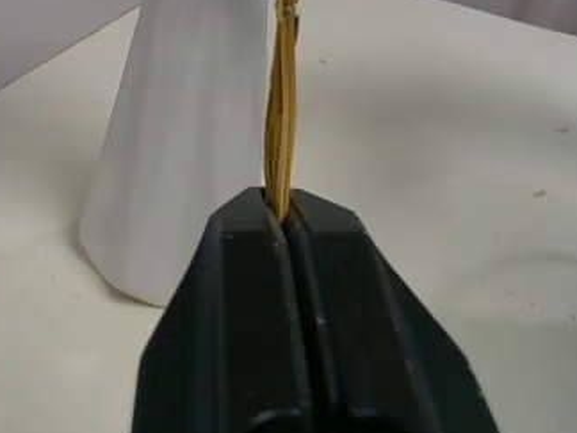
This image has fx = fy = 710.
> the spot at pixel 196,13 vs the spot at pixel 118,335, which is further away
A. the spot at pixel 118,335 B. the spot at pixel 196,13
A
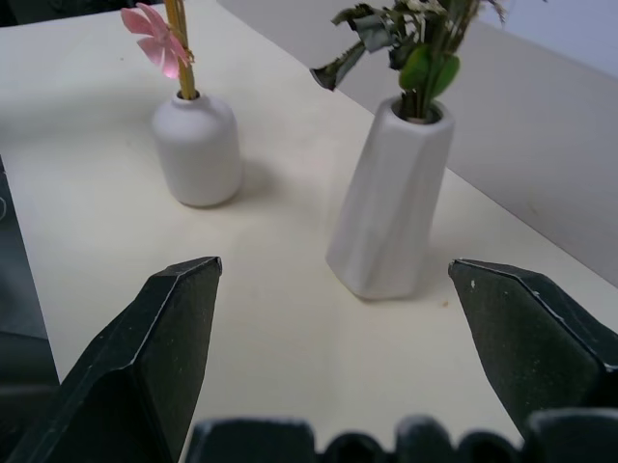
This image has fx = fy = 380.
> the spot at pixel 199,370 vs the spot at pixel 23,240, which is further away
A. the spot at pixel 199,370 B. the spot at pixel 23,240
B
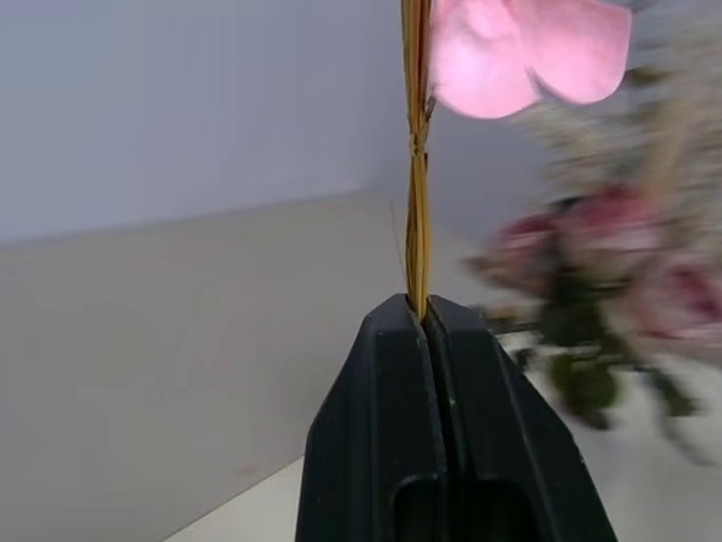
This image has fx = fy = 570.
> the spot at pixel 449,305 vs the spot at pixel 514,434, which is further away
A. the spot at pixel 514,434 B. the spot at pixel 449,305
B
